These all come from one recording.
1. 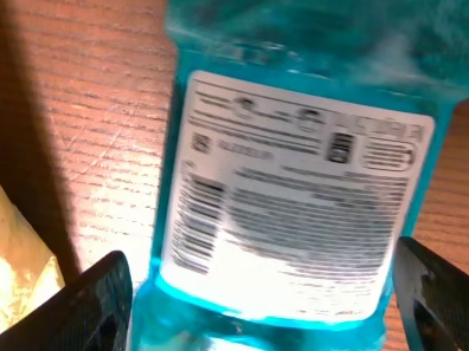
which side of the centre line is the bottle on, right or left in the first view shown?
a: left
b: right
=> b
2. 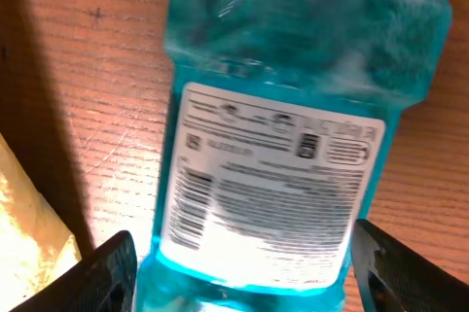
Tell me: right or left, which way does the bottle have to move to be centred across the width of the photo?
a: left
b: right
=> a
